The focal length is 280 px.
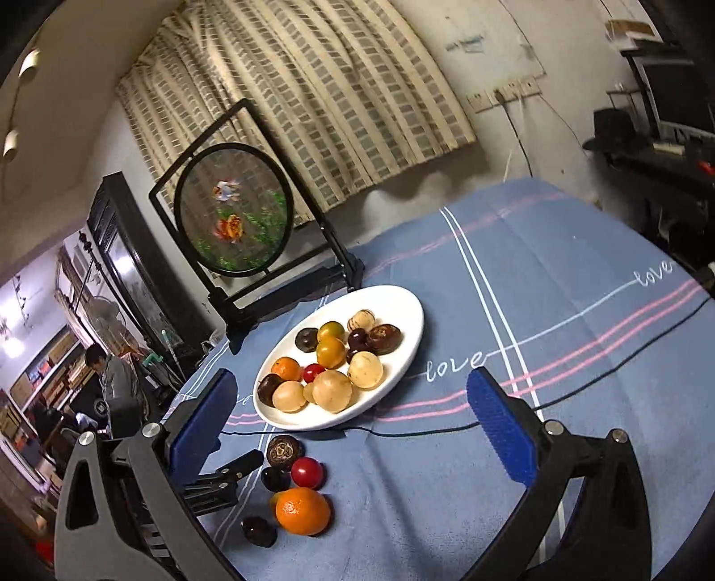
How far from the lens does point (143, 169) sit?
120.2 cm

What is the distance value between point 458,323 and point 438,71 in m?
0.902

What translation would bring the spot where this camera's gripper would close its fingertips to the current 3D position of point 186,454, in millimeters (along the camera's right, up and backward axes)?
(-52, -13, 68)

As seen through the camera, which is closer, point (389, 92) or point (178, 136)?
point (389, 92)

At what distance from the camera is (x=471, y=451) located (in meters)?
0.170

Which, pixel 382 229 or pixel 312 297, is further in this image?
pixel 382 229

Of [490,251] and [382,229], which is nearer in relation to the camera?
[490,251]

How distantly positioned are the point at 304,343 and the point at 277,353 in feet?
0.174

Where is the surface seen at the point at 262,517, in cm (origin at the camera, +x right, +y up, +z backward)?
(-9.4, -23.1, -19.9)

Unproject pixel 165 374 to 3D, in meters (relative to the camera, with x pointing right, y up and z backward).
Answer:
(-1.561, -0.681, -1.808)

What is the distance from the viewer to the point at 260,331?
2.026 ft

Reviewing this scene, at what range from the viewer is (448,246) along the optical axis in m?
0.450

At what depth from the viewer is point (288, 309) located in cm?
64.3

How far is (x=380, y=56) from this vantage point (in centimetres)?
69.1

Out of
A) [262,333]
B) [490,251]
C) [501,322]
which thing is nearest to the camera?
[501,322]

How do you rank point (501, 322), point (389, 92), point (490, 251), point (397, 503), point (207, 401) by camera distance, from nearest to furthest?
point (207, 401)
point (397, 503)
point (501, 322)
point (490, 251)
point (389, 92)

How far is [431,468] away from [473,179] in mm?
1085

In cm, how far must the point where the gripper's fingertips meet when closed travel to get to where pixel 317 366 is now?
21.7

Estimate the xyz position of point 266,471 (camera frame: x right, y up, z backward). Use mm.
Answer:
(-90, -184, -227)

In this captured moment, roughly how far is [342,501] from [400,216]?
1090mm

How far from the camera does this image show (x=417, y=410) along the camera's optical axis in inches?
9.32

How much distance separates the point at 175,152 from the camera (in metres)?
1.047

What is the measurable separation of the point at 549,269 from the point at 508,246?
0.305 feet

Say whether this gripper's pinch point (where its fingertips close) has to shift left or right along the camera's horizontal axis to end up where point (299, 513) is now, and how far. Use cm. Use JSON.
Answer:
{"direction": "left", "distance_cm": 4.3}

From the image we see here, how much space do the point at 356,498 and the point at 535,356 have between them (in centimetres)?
19.7

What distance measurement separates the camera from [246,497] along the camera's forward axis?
23.0 centimetres

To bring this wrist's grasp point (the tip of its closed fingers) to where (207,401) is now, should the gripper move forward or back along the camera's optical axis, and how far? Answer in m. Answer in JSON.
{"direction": "back", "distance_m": 0.049}
